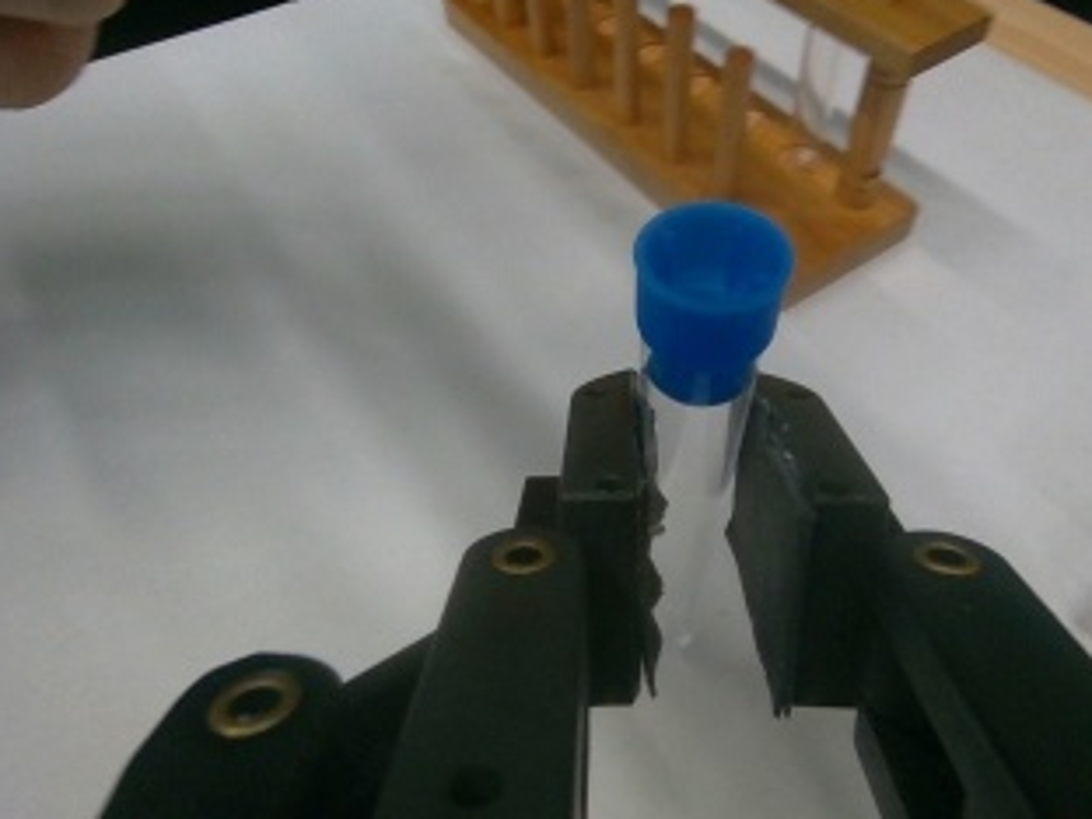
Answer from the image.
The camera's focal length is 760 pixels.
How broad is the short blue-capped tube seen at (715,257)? around 12 millimetres
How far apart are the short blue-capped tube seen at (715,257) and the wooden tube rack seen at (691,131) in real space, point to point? around 255 millimetres
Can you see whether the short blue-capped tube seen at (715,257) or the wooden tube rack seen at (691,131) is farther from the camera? the wooden tube rack
